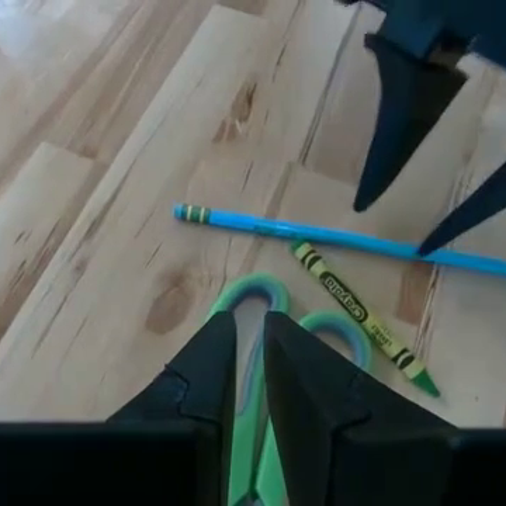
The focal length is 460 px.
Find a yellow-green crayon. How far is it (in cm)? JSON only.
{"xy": [308, 255], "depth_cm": 22.2}
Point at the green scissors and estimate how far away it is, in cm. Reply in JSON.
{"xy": [257, 475], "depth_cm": 18.0}
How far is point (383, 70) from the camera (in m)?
0.18
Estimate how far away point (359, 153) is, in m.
0.25
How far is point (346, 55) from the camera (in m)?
0.28
